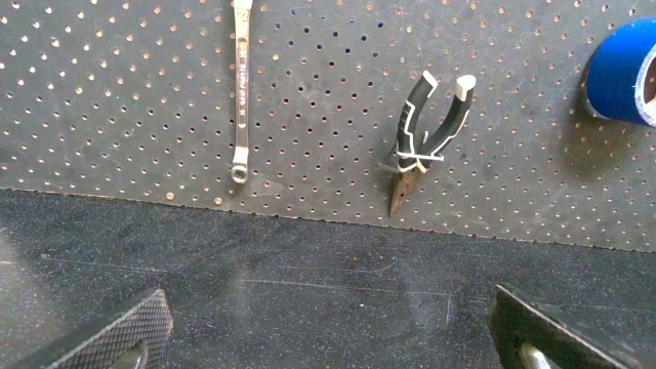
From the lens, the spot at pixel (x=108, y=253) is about 29.8 centimetres away.
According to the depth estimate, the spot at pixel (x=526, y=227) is 38.7 centimetres from the camera.
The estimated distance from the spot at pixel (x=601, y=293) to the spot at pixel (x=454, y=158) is 19.9 centimetres.
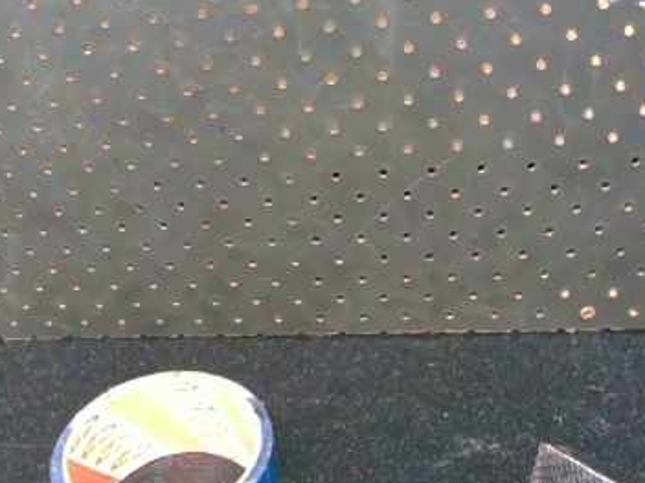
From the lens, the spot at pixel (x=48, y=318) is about 38.1 centimetres away.
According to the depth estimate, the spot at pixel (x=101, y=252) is 36.0 centimetres from the camera.
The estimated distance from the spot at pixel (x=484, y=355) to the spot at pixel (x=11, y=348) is 30.0 centimetres.
